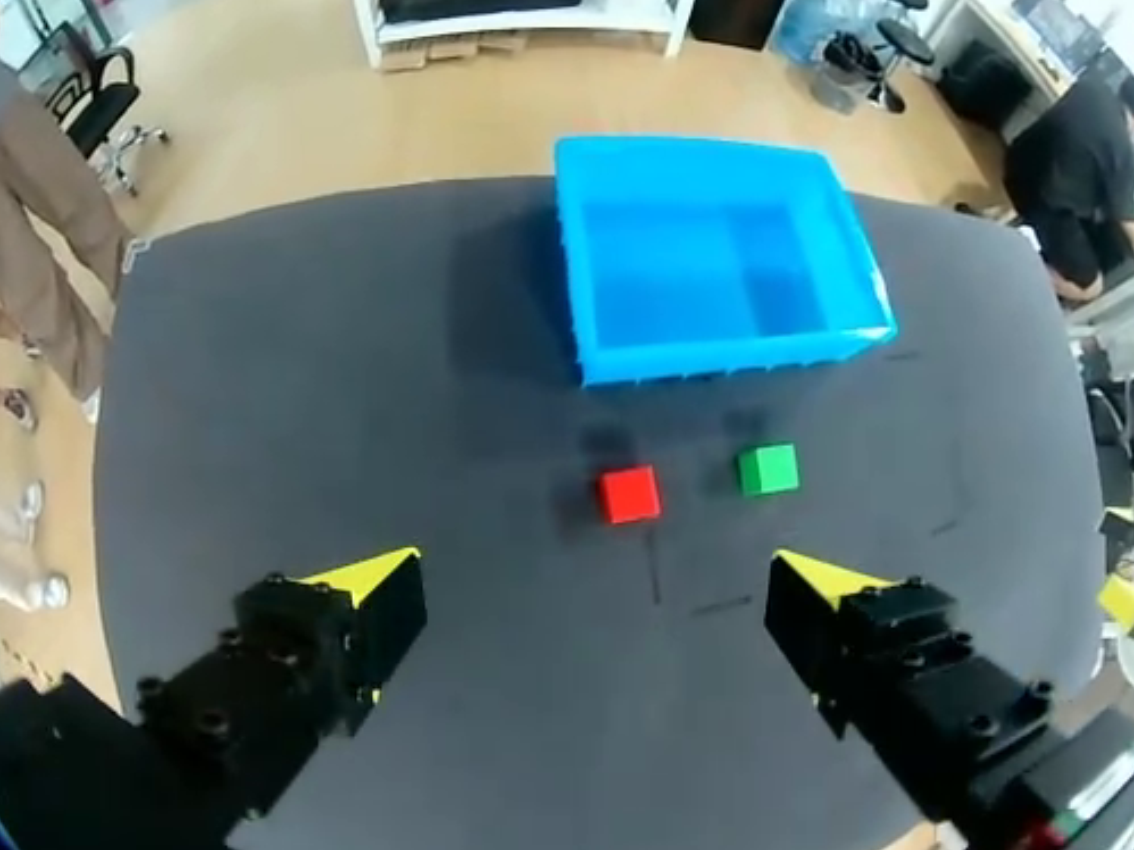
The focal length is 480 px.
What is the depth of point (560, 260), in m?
0.35
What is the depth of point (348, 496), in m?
0.28
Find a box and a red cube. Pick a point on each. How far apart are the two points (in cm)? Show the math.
Box: pixel (721, 353), depth: about 27.8 cm
Red cube: pixel (628, 494), depth: about 27.9 cm
Difference in the image plane: about 10.1 cm
Depth difference = 27.9 - 27.8 = 0.1 cm
Distance = sqrt(difference in the image plane^2 + depth difference^2) = sqrt(10.1^2 + 0.1^2) = 10.1 cm
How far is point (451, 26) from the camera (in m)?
1.23
